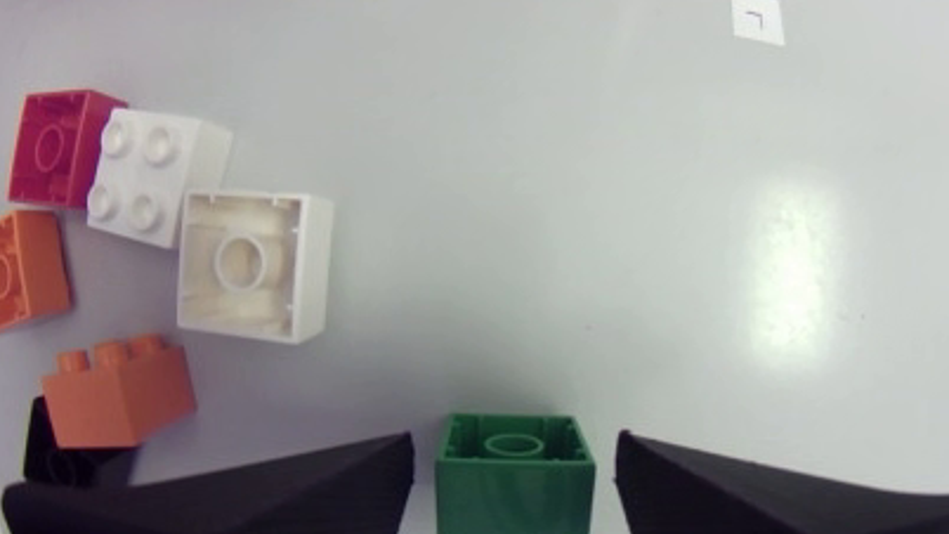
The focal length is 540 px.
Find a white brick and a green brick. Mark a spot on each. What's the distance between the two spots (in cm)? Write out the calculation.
White brick: pixel (251, 263), depth ≈ 10.8 cm
Green brick: pixel (513, 483), depth ≈ 11.1 cm
Gap in the image plane ≈ 7.5 cm
Depth gap = 11.1 − 10.8 = 0.3 cm
Straight-line distance = √(gap in the image plane² + depth gap²) = √(7.5² + 0.3²) = 7.5 cm
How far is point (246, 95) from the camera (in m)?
0.121
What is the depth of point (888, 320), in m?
0.134
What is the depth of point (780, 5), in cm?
12.3
